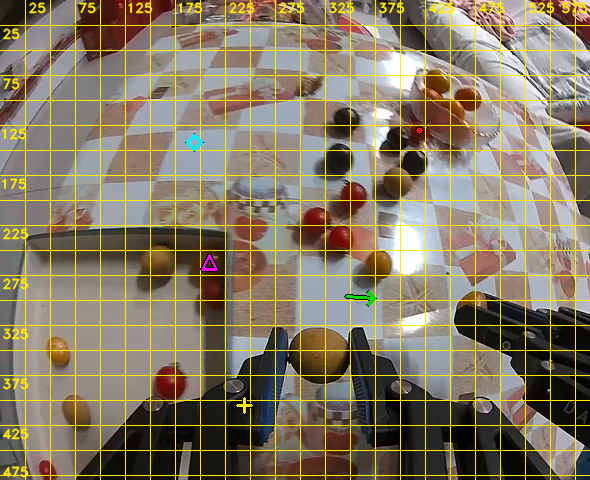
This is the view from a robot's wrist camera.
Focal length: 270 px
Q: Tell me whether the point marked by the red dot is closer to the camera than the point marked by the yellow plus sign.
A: No
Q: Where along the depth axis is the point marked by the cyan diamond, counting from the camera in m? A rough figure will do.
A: 0.24
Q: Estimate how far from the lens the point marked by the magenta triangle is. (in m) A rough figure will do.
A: 0.18
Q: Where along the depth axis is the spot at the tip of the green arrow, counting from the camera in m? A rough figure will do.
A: 0.20
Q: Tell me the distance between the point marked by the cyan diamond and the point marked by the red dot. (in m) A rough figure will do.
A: 0.24
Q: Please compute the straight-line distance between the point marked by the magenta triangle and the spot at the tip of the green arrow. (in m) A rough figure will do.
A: 0.13
